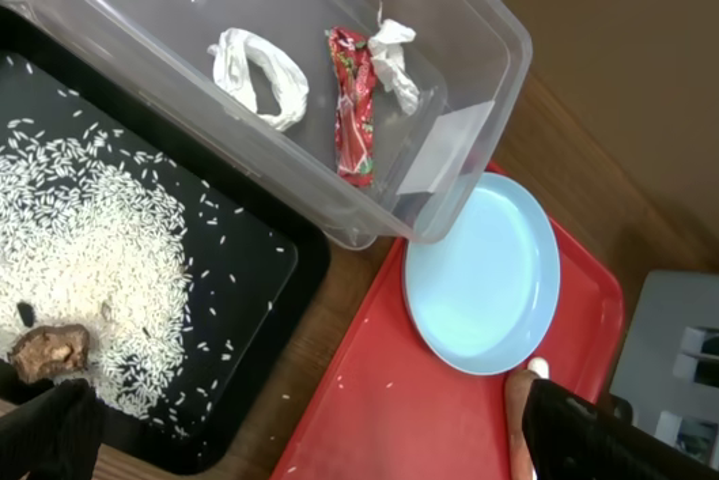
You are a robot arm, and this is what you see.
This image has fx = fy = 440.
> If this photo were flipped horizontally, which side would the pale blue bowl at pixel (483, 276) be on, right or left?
left
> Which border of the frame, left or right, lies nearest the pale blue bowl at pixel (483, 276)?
right
